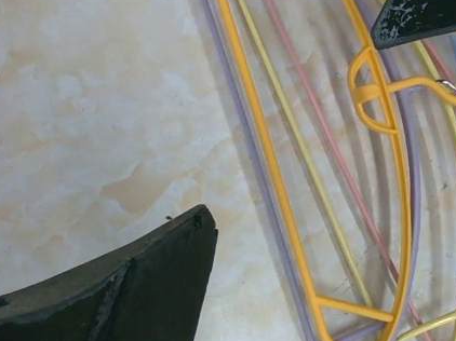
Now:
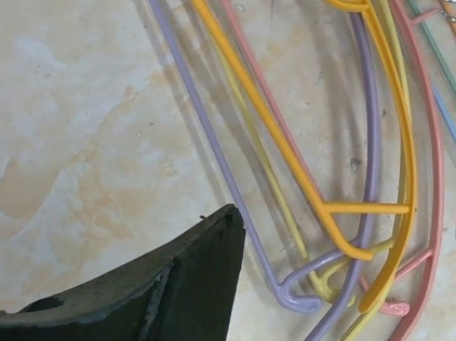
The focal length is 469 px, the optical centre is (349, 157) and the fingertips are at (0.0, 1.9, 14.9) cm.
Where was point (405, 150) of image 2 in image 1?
out of view
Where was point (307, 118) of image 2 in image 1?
[377, 177]
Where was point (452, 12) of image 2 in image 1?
out of view
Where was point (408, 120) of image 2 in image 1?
out of view
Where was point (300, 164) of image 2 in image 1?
[363, 216]
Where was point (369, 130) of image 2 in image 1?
[428, 197]
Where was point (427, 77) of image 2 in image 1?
out of view
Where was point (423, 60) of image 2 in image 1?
out of view
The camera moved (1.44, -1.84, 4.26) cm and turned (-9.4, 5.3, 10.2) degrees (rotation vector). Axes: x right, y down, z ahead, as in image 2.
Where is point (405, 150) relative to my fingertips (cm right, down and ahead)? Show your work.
Same point in image 1: out of view, so can't triangulate
Estimated depth ≈ 30.9 cm
Right of the camera = (x - centre x) · depth / focal length = (405 - 349) · 30.9 / 469 = 3.7 cm
Down from the camera = (y - centre y) · depth / focal length = (150 - 157) · 30.9 / 469 = -0.5 cm
From the fingertips = (right, down, depth) - fingertips = (3.7, -0.5, 30.9) - (0.0, 1.9, 14.9) = (3.7, -2.4, 16.0) cm
Between the fingers? no
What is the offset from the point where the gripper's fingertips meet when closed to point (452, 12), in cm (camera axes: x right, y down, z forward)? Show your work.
Same point in image 1: out of view, so can't triangulate
Estimated depth ≈ 36.6 cm
Right of the camera = (x - centre x) · depth / focal length = (452 - 349) · 36.6 / 469 = 8.0 cm
Down from the camera = (y - centre y) · depth / focal length = (12 - 157) · 36.6 / 469 = -11.3 cm
From the fingertips = (right, down, depth) - fingertips = (8.0, -11.3, 36.6) - (0.0, 1.9, 14.9) = (8.0, -13.2, 21.7) cm
Between the fingers? no
